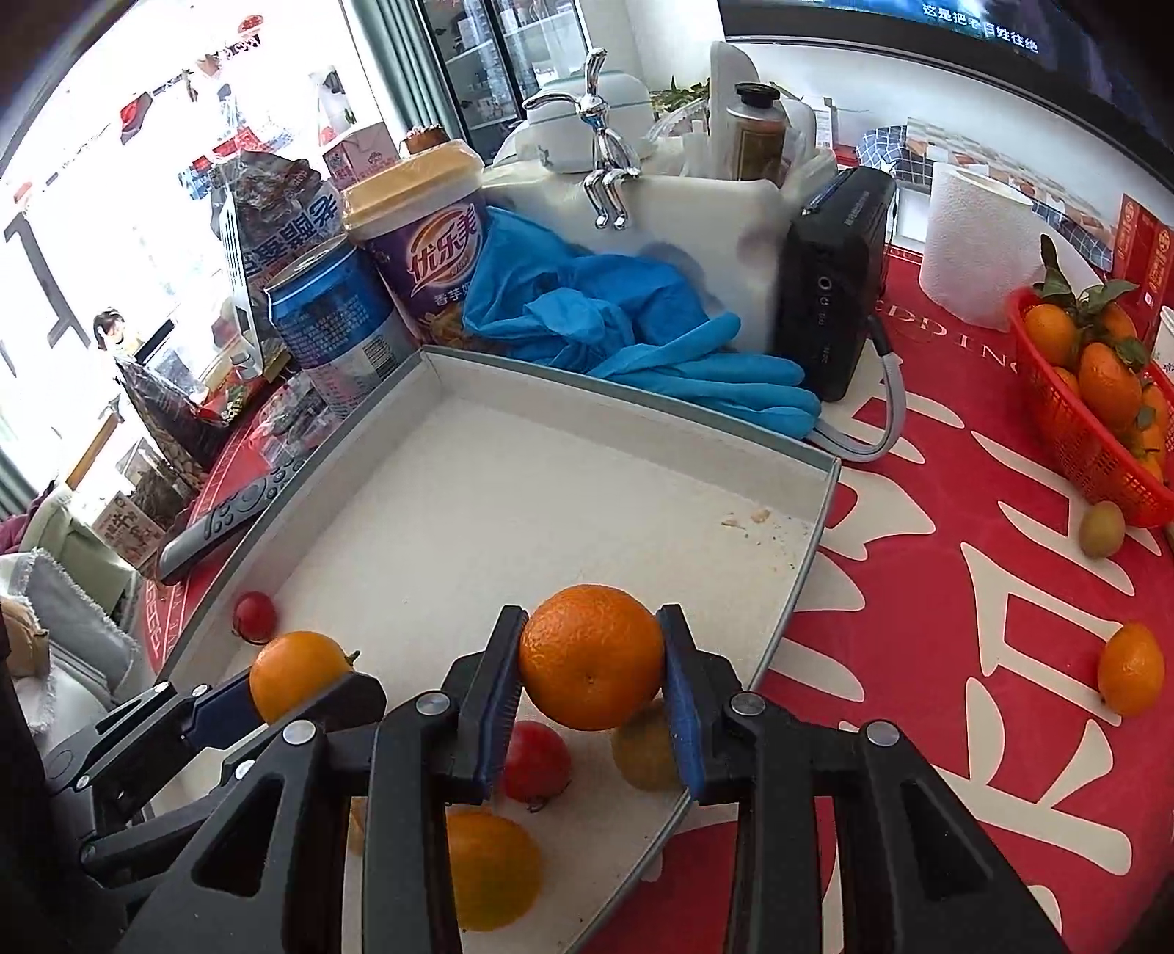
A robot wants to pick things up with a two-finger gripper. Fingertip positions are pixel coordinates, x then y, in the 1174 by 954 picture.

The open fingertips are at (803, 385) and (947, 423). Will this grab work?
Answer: Yes

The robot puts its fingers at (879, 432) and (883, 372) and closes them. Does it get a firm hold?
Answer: No

